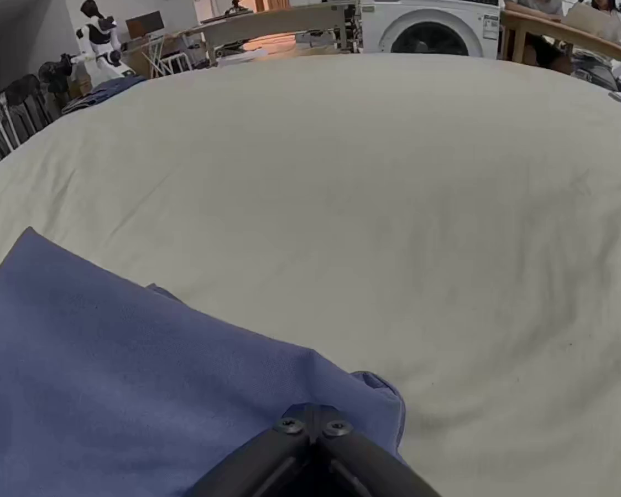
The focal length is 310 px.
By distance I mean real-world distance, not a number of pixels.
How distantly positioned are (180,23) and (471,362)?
659.5 centimetres

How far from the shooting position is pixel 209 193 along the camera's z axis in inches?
9.90

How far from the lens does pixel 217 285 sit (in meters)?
0.175

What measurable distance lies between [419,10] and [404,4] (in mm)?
65

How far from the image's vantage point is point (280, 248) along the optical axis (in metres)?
0.192

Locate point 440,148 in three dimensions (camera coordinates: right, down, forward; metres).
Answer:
(0.122, -0.096, 0.272)

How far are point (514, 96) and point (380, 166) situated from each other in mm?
374

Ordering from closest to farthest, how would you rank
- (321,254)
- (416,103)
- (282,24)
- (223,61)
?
(321,254) → (416,103) → (282,24) → (223,61)

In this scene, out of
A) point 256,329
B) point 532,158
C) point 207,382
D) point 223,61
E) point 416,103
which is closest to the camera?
point 207,382

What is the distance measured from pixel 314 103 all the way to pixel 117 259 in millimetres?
320

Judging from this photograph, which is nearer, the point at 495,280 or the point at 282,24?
the point at 495,280

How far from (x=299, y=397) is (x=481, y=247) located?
13.9 centimetres

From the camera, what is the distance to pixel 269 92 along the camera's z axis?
483 millimetres

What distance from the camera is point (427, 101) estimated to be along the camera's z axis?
1.258 feet

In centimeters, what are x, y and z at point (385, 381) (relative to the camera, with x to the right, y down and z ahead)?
(3.2, 5.6, 12.3)

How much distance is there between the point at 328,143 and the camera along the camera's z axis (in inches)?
11.61

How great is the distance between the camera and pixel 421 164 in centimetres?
25.0

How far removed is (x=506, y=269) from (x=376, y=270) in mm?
78

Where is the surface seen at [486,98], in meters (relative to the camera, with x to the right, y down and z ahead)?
(0.264, -0.232, 0.397)

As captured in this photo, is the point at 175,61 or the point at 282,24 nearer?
the point at 282,24

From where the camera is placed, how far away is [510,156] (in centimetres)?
25.5

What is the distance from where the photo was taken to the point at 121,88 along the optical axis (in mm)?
885

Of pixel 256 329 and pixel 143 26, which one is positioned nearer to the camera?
pixel 256 329
